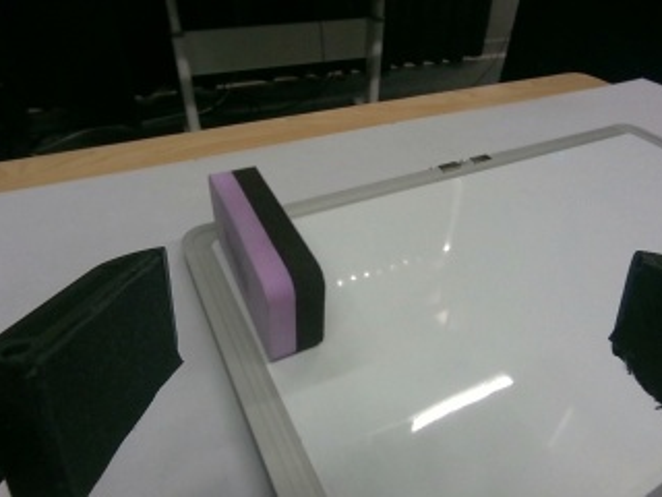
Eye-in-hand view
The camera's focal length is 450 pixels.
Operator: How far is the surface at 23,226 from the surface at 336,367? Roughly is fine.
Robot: I get 25 centimeters.
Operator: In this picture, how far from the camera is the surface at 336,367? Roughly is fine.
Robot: Roughly 22 centimeters.
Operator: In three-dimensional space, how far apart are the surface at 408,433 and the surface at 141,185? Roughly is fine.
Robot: Roughly 28 centimeters.
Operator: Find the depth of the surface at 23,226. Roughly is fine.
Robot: Maybe 32 centimeters.
